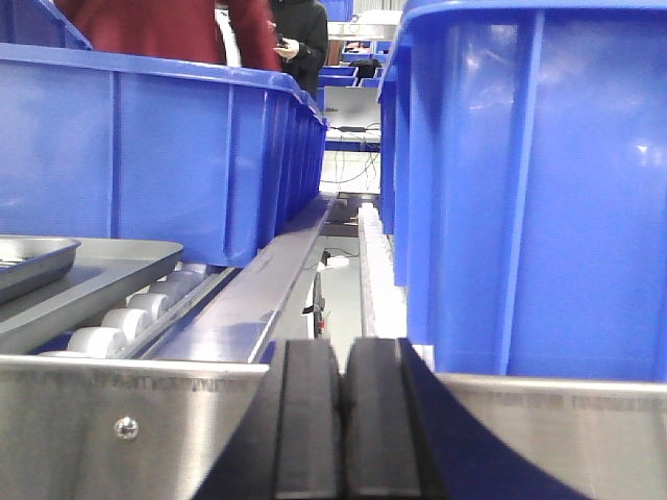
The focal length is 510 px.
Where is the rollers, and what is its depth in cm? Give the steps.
Pixel: (124, 318)
Edge pixels: (116, 309), (139, 333)
Apparent span = sqrt((139 - 116)^2 + (333 - 309)^2) = 33 px
Actual span ≈ 2.2 cm
Depth = focal length * actual span / apparent span = 510 * 2.2 / 33 = 34.0 cm
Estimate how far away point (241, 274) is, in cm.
34.3
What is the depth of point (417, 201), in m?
0.233
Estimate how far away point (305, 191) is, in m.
0.742
